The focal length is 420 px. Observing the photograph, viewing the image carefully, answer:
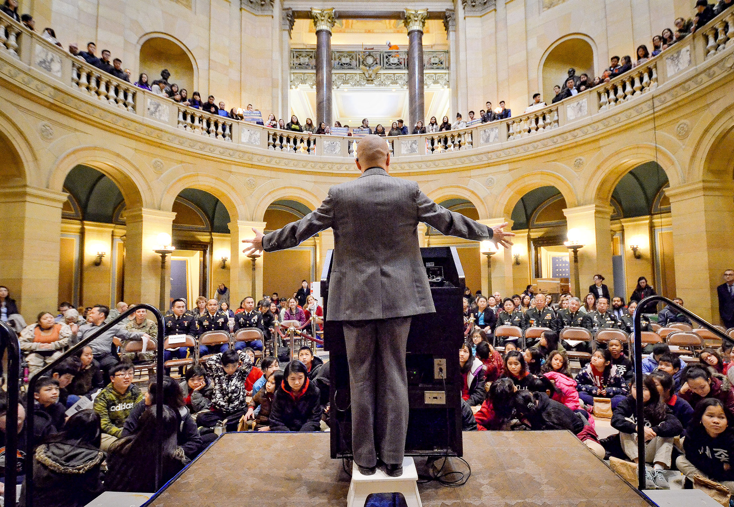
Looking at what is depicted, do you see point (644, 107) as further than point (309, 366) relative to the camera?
Yes

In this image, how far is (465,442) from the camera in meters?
2.84

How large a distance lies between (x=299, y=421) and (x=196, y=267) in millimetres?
11674

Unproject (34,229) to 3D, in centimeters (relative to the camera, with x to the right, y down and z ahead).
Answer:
(-597, -43, 751)

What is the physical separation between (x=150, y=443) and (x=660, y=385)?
4.30 meters

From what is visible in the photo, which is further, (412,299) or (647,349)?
(647,349)

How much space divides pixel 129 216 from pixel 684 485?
10.9 m

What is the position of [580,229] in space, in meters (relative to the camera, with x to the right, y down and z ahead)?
(5.23, -0.59, 10.25)

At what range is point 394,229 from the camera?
206 centimetres

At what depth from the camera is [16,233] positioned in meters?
7.37

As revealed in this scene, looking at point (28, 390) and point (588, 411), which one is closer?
point (28, 390)

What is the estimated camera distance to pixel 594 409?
16.4ft

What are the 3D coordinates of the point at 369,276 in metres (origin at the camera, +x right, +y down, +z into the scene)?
(0.01, 0.11, 2.02)

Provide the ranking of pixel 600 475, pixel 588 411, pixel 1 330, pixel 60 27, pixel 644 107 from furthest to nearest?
pixel 60 27 > pixel 644 107 > pixel 588 411 > pixel 600 475 > pixel 1 330

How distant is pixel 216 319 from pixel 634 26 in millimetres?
12855

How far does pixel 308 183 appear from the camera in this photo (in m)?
12.5

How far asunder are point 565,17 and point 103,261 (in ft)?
51.3

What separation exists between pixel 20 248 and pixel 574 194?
1164 centimetres

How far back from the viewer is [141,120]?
9.59 m

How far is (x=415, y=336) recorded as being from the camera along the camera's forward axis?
229cm

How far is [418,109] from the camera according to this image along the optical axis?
1460 cm

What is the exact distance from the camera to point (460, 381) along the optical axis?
2.30 m

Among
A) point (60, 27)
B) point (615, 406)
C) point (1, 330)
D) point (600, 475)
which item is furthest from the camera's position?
point (60, 27)
